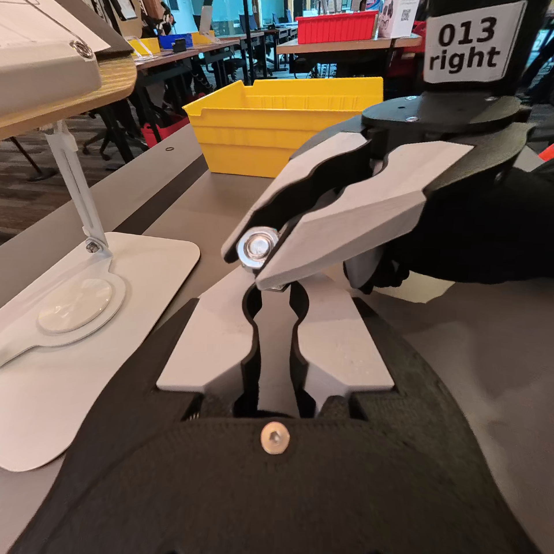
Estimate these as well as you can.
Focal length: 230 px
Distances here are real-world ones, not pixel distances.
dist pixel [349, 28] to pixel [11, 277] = 177.3 cm.
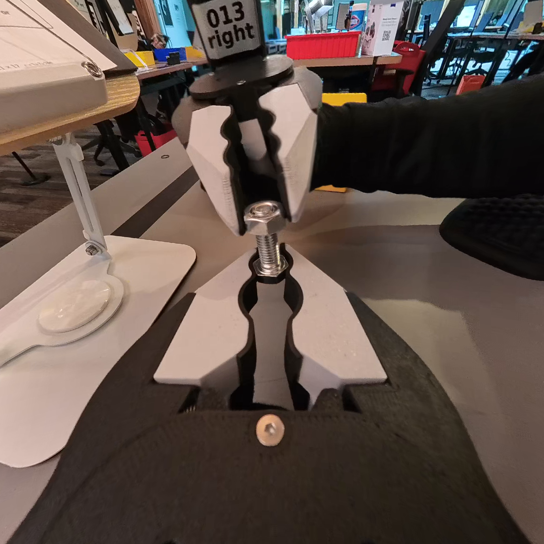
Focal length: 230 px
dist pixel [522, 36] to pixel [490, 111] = 413.7 cm.
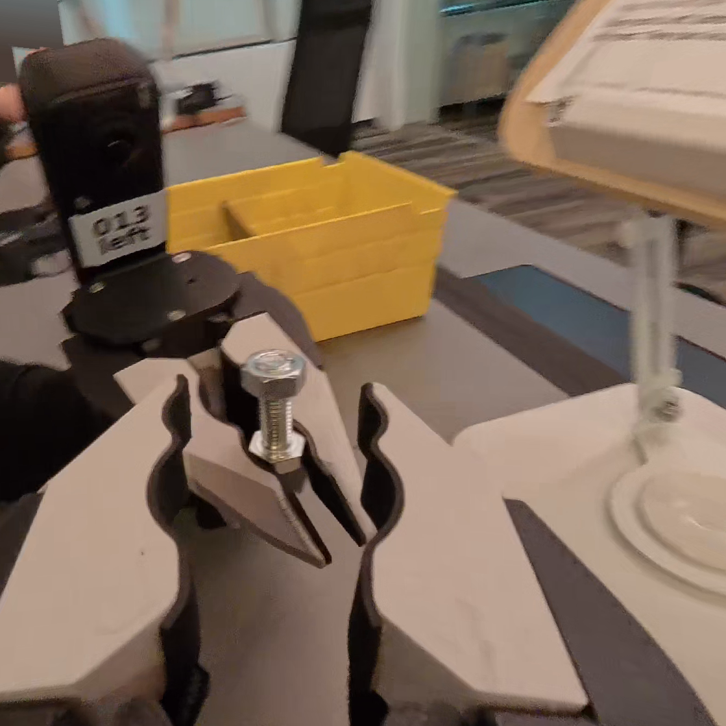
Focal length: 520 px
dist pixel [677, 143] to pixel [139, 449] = 19.1 cm.
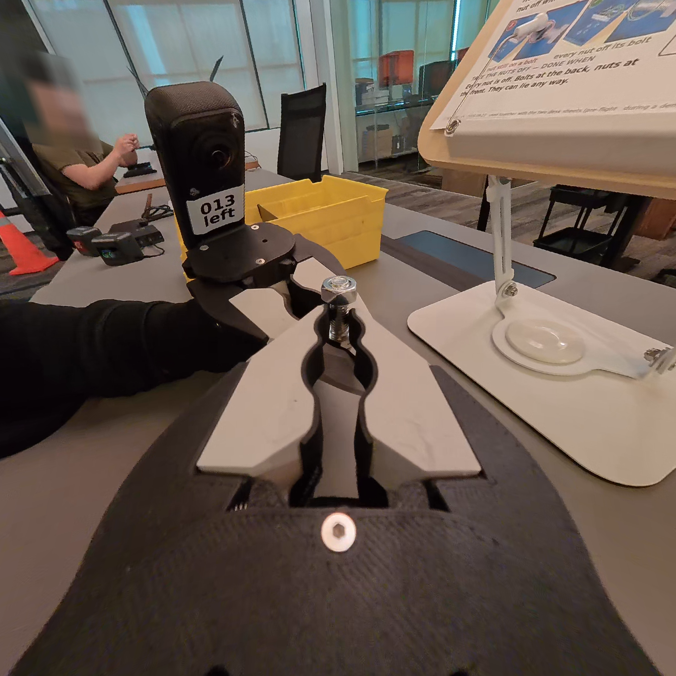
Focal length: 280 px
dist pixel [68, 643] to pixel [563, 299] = 42.3 cm.
